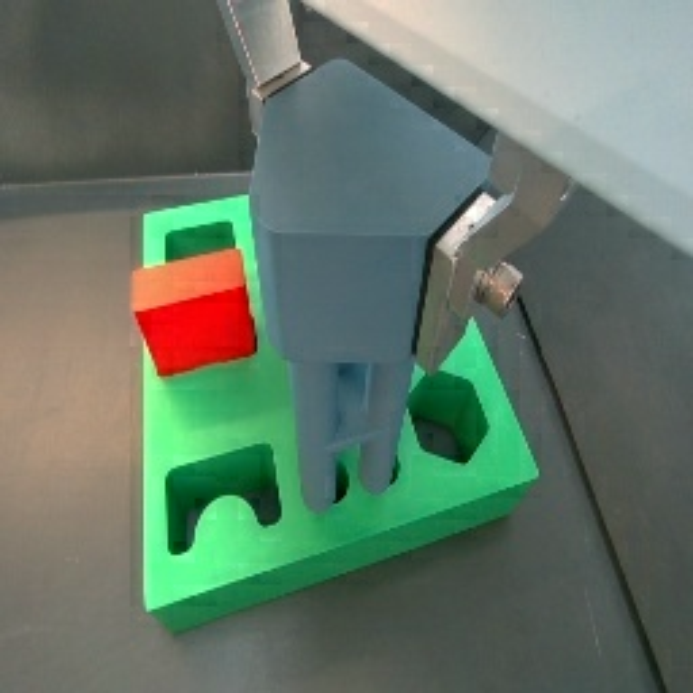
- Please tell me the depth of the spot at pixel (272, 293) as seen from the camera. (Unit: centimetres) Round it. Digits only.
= 12
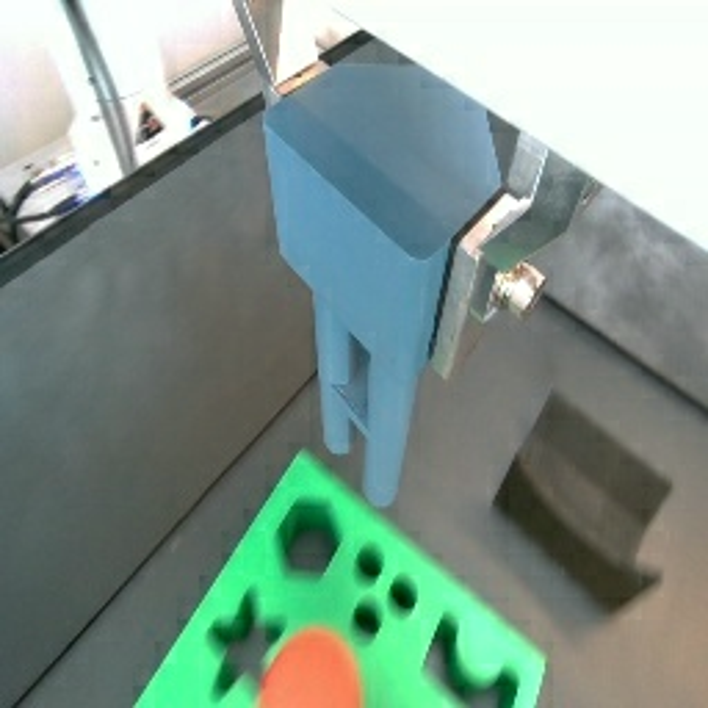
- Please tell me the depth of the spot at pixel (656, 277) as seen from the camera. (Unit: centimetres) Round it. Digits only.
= 48
